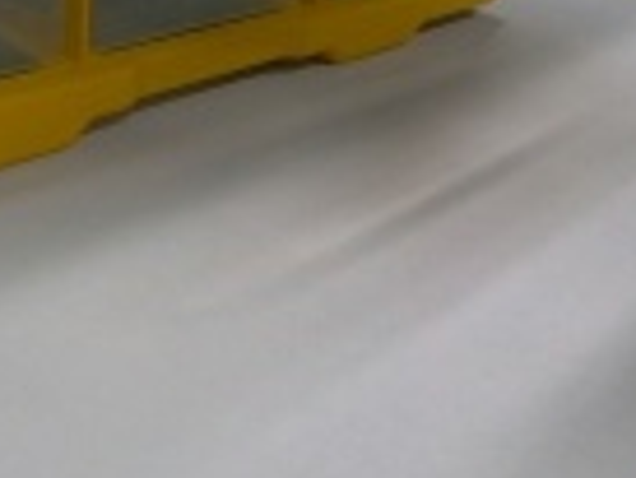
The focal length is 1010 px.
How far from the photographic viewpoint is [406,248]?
318mm

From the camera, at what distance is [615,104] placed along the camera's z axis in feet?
1.45

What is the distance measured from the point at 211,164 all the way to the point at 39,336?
0.11 metres

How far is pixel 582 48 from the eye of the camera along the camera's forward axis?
497 mm

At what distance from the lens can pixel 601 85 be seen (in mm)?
458

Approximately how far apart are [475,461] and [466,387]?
28 mm

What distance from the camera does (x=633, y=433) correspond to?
260mm

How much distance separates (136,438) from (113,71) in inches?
6.26

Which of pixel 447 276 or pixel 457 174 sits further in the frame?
pixel 457 174

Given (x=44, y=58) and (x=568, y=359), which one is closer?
(x=568, y=359)

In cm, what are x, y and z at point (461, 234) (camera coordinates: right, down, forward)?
(4.3, -0.1, 33.1)

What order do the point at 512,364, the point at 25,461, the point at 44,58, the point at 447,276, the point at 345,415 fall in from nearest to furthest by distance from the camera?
the point at 25,461 → the point at 345,415 → the point at 512,364 → the point at 447,276 → the point at 44,58

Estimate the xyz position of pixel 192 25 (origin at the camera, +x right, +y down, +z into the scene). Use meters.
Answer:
(-0.048, -0.080, 0.380)

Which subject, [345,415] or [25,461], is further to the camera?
[345,415]

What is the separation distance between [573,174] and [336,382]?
0.527 feet

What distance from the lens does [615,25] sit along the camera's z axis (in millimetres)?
530

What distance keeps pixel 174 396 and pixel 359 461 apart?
46 mm

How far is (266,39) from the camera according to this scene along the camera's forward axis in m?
0.40

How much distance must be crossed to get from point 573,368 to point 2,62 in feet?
0.64

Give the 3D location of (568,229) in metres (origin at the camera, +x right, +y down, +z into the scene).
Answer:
(0.078, -0.003, 0.344)

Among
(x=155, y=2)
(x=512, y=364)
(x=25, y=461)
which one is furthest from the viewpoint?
(x=155, y=2)

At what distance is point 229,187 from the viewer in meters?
0.33

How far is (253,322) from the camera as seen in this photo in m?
0.27
